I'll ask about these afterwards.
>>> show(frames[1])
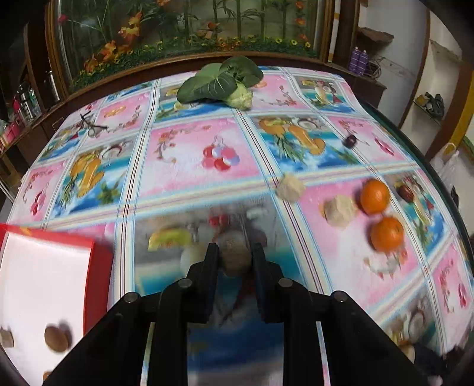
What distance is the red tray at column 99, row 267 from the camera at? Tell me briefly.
9.6cm, roughly.
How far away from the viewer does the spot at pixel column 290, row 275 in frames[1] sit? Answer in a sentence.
That's 11.5cm.
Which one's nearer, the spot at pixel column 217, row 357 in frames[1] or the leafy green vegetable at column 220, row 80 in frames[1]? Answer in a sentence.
The spot at pixel column 217, row 357 in frames[1] is nearer the lens.
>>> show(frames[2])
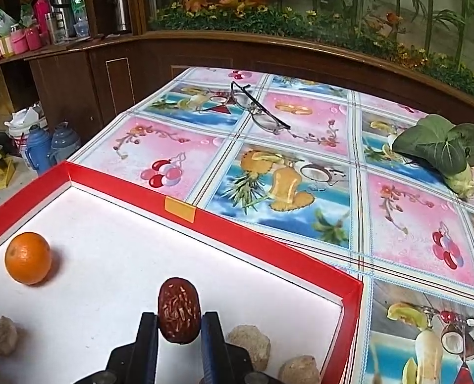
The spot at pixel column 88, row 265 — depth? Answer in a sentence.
I'd estimate 18.1cm.
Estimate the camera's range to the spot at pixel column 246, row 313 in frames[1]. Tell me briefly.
About 10.0cm from the camera.
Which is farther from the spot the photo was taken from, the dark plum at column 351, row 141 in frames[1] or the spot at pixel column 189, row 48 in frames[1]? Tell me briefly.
The spot at pixel column 189, row 48 in frames[1].
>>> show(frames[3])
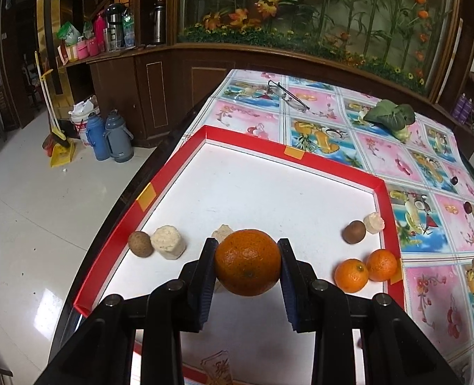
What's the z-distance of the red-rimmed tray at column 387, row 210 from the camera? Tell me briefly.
About 20.9cm.
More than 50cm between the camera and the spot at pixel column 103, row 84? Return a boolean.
true
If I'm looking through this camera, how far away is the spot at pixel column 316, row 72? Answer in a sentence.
I'd say 101.2cm.
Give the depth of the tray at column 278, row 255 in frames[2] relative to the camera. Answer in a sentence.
The tray at column 278, row 255 in frames[2] sits about 18.7cm away.
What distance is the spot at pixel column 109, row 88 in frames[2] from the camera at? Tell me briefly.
About 122.5cm from the camera.
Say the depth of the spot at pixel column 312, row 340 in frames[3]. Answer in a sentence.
I'd estimate 13.2cm.
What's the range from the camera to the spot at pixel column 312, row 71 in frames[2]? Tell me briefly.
Around 105.8cm.
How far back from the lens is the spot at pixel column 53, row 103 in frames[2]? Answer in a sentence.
The spot at pixel column 53, row 103 in frames[2] sits about 127.8cm away.
